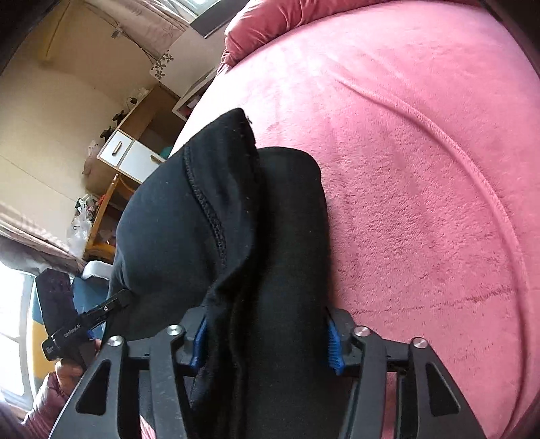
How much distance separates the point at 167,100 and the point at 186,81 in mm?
270

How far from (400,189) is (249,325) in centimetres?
11.0

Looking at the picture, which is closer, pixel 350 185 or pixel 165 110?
pixel 350 185

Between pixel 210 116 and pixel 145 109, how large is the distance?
1576 millimetres

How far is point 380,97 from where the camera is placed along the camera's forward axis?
13.4 centimetres

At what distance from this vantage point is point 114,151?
985mm

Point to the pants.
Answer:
(236, 220)

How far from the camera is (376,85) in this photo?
141mm

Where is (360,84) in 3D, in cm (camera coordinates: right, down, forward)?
(9.5, -15.4, 15.4)

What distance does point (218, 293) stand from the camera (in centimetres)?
8.7

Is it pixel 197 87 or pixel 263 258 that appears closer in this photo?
pixel 263 258

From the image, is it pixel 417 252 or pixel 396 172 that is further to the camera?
pixel 396 172

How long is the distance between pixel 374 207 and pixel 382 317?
0.063 meters

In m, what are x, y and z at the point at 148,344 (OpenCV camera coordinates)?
(-0.049, 0.044, 0.066)

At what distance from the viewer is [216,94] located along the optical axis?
1.541 ft

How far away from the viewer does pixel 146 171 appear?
46.88 inches

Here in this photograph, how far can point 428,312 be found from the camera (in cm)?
7.2

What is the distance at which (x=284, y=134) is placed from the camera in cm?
19.3
